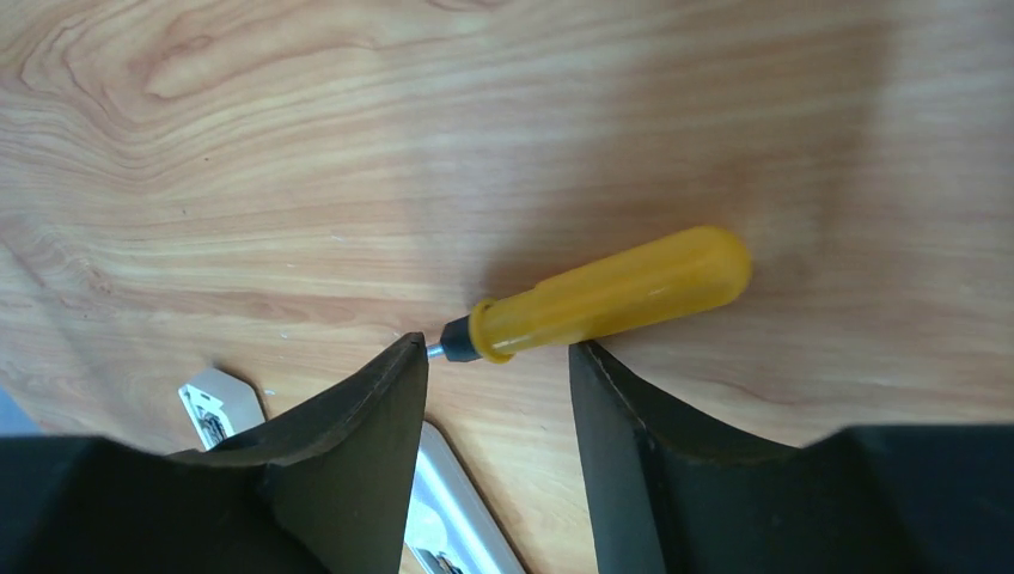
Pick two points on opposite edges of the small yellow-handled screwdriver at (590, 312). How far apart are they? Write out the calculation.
Real size ≈ 1.7 cm
Opposite edges: (578, 268), (598, 336)
Size in the image = √((598 - 578)² + (336 - 268)²) = 71 px
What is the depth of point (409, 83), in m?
0.130
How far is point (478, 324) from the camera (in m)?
0.141
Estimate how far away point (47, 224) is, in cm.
27.9
